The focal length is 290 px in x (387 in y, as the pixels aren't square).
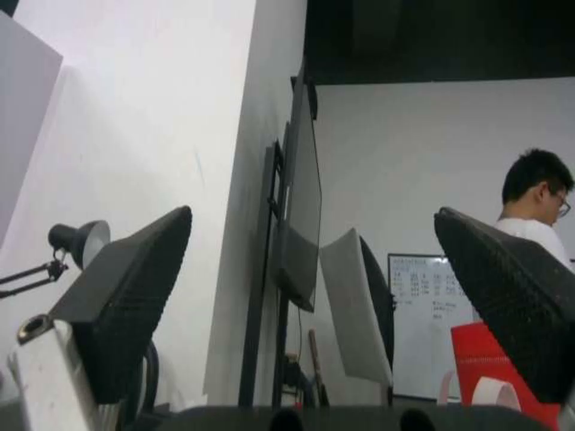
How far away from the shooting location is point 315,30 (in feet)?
10.25

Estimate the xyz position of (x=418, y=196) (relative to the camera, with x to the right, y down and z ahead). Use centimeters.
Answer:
(130.7, -14.0, 288.5)

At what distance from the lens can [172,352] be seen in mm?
881

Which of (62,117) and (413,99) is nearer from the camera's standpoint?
(62,117)

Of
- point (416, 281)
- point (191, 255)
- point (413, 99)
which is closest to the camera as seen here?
point (191, 255)

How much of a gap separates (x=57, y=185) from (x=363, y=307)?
1525 millimetres

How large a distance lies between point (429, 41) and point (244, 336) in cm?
298.0

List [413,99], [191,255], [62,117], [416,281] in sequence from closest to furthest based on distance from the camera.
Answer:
[191,255], [62,117], [416,281], [413,99]

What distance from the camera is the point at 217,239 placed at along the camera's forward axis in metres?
0.94

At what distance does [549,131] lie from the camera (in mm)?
2792

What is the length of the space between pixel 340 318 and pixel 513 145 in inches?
90.23

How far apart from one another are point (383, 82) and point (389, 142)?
0.52m

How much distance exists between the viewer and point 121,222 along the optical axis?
1023 millimetres

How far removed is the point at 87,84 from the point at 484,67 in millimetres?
3405

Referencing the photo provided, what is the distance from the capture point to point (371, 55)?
2.95 meters

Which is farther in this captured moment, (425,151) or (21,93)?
(425,151)

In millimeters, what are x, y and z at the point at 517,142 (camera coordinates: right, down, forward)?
(2259, -540, 2830)

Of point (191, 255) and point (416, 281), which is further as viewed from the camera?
point (416, 281)

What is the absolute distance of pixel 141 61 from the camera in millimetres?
1157

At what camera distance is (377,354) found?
1.62 metres

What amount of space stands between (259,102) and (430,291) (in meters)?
2.18

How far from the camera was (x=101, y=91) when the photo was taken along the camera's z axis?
1160mm

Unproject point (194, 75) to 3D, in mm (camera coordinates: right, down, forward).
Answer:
(-349, -396, 1097)
